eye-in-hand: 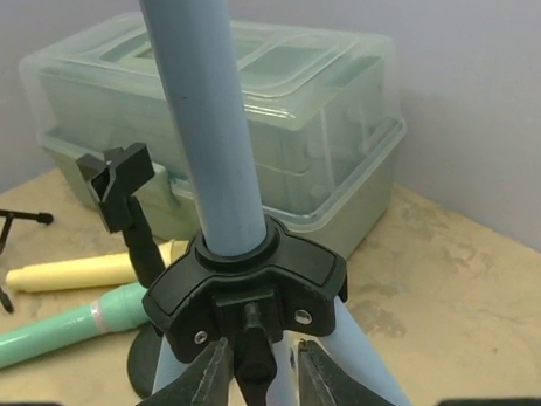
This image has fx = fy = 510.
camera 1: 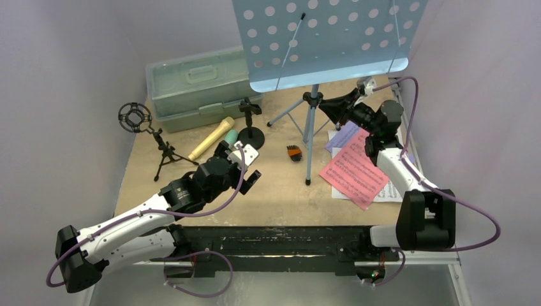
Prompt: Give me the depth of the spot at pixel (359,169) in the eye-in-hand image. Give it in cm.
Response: 49.4 centimeters

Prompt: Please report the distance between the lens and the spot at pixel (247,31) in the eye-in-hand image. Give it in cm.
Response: 56.4 centimeters

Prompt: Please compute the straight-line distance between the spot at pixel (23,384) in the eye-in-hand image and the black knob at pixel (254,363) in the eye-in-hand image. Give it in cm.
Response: 44.5 centimeters

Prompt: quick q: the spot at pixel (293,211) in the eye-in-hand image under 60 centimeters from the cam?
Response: yes

